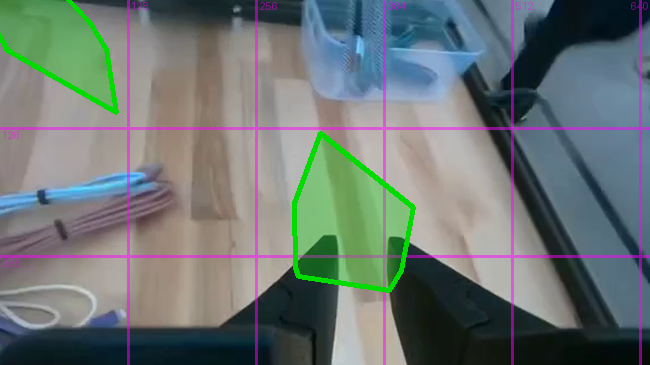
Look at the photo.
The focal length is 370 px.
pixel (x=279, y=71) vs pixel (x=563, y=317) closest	pixel (x=563, y=317)
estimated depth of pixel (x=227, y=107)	39.5 centimeters
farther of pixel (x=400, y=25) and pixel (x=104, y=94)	pixel (x=400, y=25)
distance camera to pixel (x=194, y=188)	33.4 centimeters
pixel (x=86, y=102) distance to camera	35.8 centimeters
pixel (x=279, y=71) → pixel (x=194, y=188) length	18.8 centimeters
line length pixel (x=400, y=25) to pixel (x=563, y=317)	41.7 centimeters
